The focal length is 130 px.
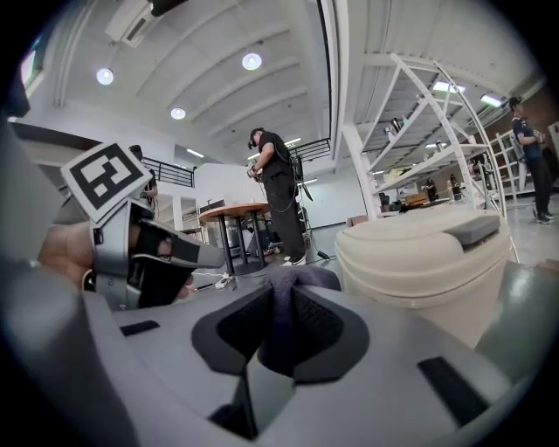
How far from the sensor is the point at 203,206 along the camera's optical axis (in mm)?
4419

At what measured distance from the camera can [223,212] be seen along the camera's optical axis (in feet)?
4.437

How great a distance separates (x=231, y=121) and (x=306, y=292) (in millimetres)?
7312

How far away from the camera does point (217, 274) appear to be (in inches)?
58.97

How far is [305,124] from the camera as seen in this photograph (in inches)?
239.62

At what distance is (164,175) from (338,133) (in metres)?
6.057

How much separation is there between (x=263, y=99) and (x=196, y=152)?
12.967 feet

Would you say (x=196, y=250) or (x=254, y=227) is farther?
(x=254, y=227)

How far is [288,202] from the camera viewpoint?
1.290 meters

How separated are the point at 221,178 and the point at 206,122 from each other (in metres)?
3.298

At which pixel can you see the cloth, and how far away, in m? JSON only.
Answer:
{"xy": [282, 292], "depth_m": 0.097}

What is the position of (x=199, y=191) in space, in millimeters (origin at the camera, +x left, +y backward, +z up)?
(3294, -4765, 1115)

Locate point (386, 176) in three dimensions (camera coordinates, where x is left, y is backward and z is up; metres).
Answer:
(-1.725, -1.758, 0.695)

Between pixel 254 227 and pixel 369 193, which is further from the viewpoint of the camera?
pixel 369 193

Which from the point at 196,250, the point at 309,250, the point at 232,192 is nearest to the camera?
the point at 196,250

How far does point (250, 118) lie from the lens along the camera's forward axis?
5.215 meters

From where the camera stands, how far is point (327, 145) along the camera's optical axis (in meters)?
4.968

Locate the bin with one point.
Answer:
(419, 263)

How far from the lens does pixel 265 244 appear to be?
2211 millimetres
